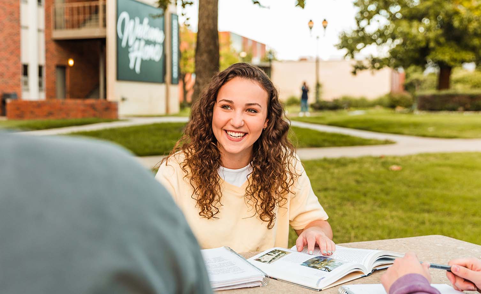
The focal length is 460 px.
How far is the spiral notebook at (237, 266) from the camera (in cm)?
170.9
